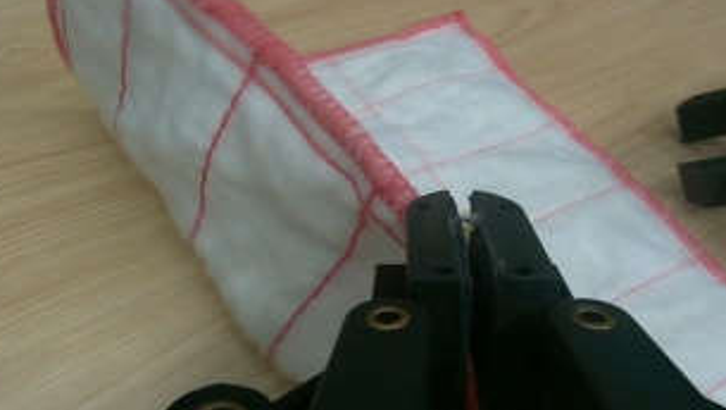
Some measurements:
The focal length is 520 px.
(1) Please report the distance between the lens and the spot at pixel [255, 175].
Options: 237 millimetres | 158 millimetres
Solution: 158 millimetres
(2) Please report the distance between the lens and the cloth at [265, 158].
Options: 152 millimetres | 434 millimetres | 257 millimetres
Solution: 152 millimetres
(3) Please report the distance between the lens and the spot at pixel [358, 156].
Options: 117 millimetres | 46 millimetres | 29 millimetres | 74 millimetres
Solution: 117 millimetres
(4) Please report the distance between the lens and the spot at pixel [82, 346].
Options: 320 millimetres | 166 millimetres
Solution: 166 millimetres
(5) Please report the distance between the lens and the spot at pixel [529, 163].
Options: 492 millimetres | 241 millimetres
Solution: 241 millimetres
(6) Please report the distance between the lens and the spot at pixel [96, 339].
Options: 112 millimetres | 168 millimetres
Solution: 168 millimetres
